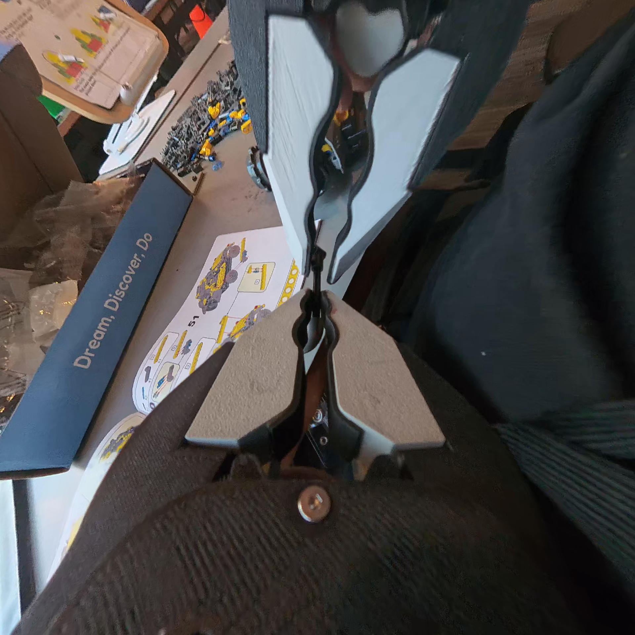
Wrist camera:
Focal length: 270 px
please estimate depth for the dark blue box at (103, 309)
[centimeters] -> Around 25.4 centimeters.
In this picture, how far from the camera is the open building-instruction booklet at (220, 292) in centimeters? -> Around 23.9 centimeters.
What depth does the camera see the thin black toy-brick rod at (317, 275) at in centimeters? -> Around 14.7 centimeters.
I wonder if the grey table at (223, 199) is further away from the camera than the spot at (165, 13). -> Nope.
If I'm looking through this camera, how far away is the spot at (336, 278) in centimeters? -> Around 15.5 centimeters.
